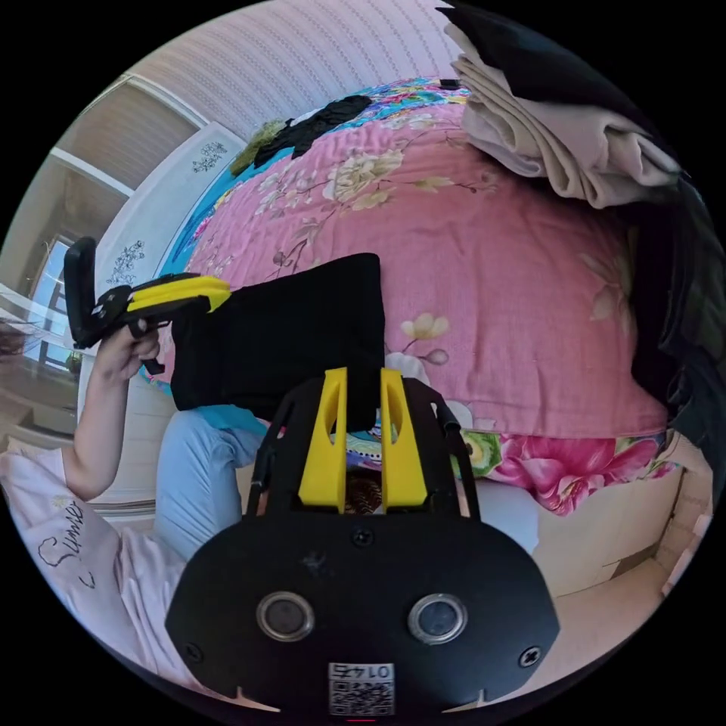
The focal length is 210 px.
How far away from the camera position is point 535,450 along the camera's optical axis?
167 millimetres

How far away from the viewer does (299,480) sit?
0.063 m

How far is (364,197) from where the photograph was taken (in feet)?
0.973

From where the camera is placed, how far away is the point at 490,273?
19.2cm

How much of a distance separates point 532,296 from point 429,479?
218 mm

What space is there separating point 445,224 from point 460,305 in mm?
120

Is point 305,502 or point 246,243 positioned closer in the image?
point 305,502

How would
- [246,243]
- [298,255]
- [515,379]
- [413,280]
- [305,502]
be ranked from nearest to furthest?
[305,502] → [515,379] → [413,280] → [298,255] → [246,243]

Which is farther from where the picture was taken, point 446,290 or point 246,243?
point 246,243

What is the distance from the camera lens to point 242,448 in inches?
19.03

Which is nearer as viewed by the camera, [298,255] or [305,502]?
[305,502]

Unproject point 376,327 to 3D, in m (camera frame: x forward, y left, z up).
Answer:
(0.227, -0.014, 0.047)

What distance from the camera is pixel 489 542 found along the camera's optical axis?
0.039 m

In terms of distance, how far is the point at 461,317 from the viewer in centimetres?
19.9

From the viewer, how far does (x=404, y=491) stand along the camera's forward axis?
0.197 ft

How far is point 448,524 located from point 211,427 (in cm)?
58.5

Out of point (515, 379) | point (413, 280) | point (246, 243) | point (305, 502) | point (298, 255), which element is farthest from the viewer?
point (246, 243)

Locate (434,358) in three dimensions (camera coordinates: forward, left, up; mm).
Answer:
(204, -70, 12)

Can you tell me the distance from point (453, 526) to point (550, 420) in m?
0.194

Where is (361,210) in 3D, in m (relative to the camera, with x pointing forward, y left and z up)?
(0.287, 0.004, 0.260)

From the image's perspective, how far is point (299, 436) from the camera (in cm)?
7.6

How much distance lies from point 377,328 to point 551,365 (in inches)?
7.34

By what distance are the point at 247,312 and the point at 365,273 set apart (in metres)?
0.211
